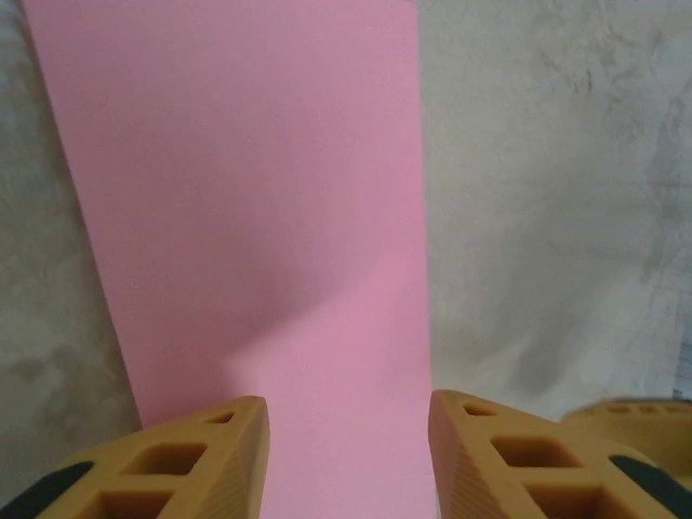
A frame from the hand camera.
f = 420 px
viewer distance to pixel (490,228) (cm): 17
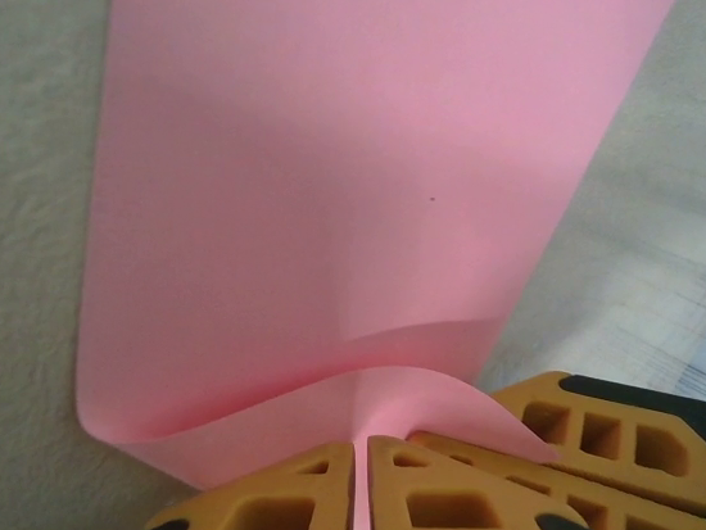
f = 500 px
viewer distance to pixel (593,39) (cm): 10
